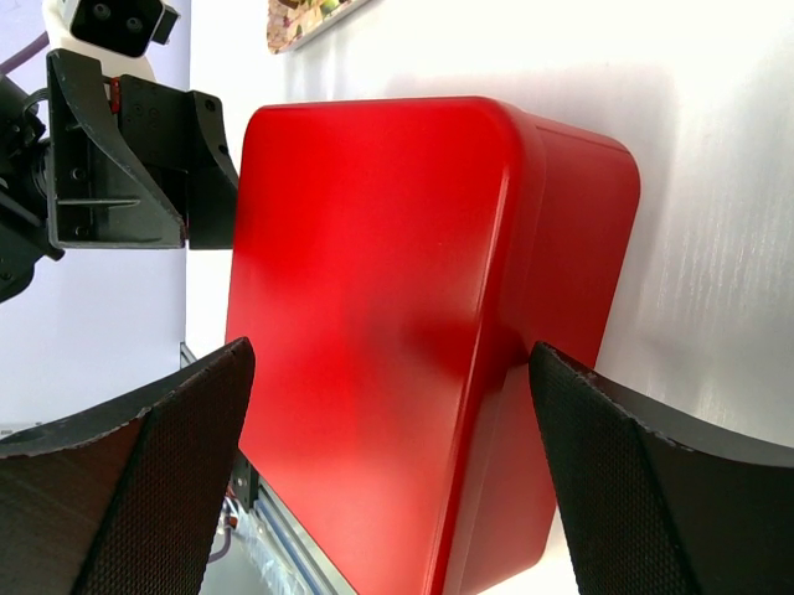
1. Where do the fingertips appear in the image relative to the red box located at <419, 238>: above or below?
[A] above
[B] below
B
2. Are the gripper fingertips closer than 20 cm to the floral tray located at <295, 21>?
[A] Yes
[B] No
B
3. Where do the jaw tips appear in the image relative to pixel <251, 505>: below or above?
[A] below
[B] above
B
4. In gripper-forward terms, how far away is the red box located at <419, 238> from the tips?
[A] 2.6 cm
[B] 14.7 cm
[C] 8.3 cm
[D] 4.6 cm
A
